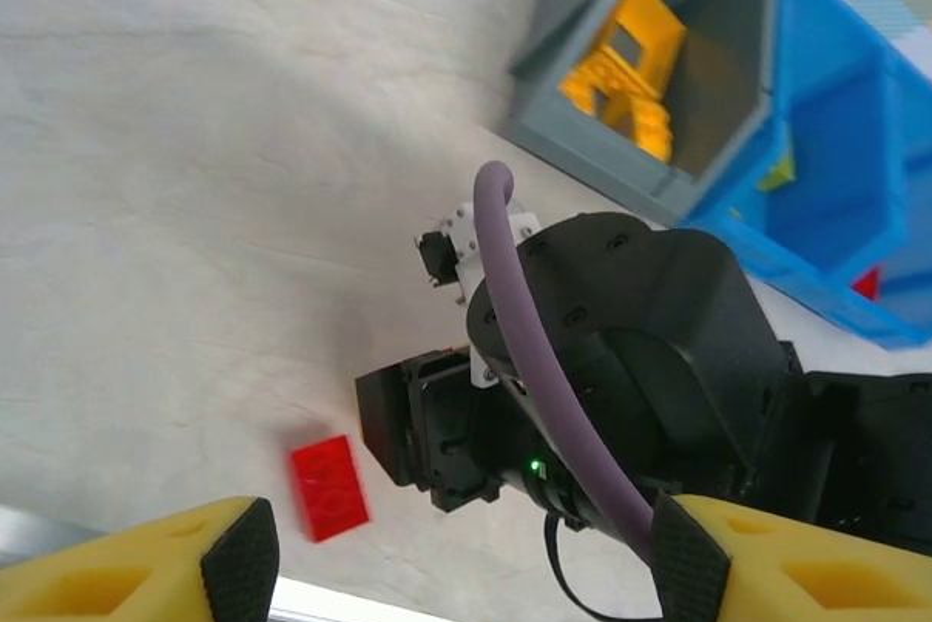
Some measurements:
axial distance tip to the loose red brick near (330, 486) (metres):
0.168
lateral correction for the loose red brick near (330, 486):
left
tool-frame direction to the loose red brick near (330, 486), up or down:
down
